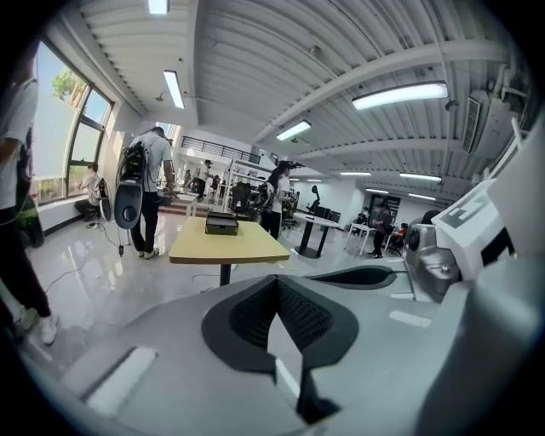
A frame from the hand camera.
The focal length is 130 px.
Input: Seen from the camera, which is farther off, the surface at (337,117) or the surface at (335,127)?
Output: the surface at (335,127)
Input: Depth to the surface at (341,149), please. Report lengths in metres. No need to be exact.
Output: 17.1 m
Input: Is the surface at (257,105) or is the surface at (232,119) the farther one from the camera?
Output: the surface at (232,119)
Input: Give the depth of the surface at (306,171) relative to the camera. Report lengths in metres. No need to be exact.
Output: 26.9 m
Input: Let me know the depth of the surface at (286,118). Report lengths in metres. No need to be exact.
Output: 12.6 m
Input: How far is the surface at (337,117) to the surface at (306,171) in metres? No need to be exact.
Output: 15.8 m
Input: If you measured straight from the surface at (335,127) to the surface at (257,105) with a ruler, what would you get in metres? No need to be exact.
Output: 9.4 m
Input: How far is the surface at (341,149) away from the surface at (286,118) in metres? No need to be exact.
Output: 9.8 m
